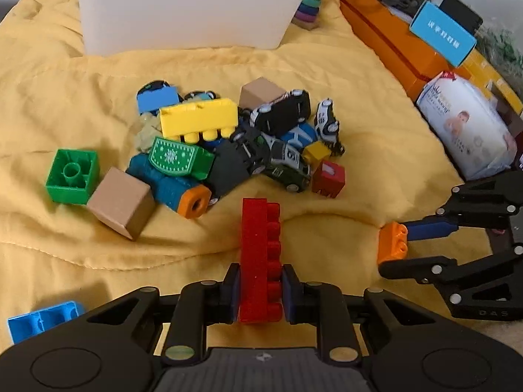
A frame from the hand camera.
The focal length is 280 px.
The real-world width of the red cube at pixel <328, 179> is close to 1 in.
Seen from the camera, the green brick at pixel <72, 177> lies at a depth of 5 in.
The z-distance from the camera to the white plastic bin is 8 in.
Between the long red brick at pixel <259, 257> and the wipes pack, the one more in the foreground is the long red brick.
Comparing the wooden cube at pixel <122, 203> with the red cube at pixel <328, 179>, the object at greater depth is the red cube.
